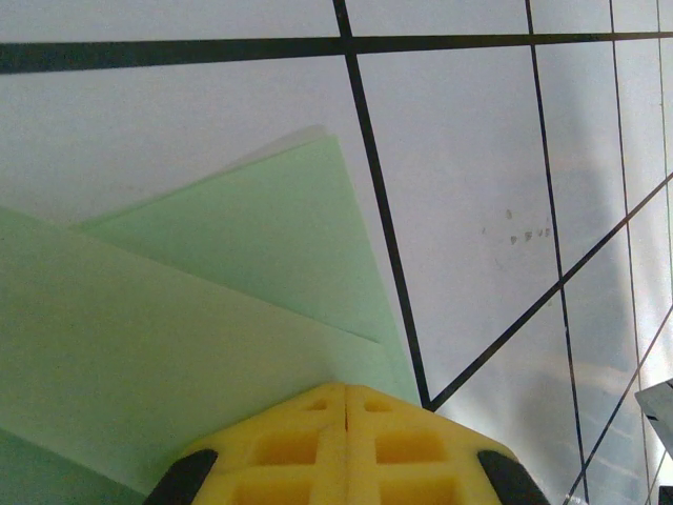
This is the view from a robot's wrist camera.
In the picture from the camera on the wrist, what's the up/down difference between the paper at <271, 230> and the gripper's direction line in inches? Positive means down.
-1.5
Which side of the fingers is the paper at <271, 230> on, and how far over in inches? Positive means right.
-0.6
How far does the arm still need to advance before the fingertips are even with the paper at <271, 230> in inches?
0.4
